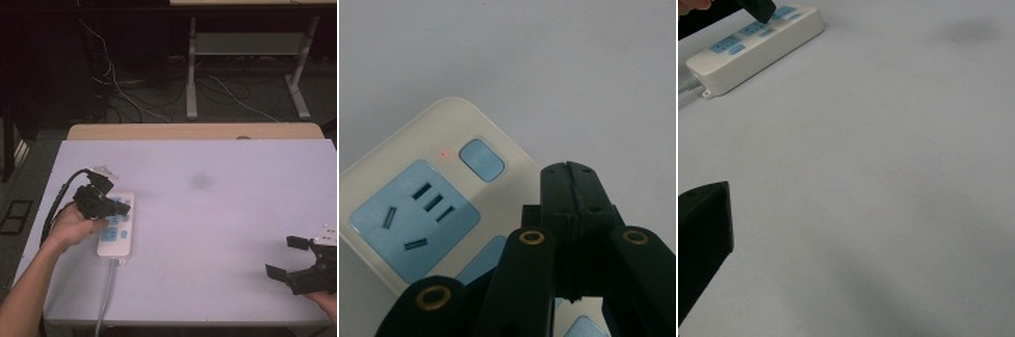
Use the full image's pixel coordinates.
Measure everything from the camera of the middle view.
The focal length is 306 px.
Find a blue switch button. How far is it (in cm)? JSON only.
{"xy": [481, 160], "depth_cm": 12.2}
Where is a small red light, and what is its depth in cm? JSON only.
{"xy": [443, 153], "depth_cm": 12.0}
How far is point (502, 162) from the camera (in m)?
0.124
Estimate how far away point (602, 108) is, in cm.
17.8
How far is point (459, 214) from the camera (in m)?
0.114
